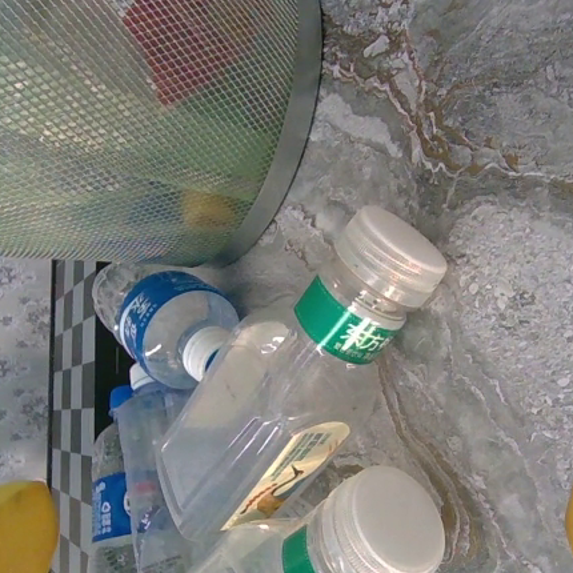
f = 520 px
In image coordinates, is the blue label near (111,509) located right or left of the white-capped bottle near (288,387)?
A) right
B) left
Answer:
B
vertically in the picture, does the blue label go down or up to reach the white-capped bottle?
A) up
B) down
Answer:
A
To reach where the blue label sits, must the white-capped bottle move closer to the camera or farther from the camera?
A) farther
B) closer
Answer:
A
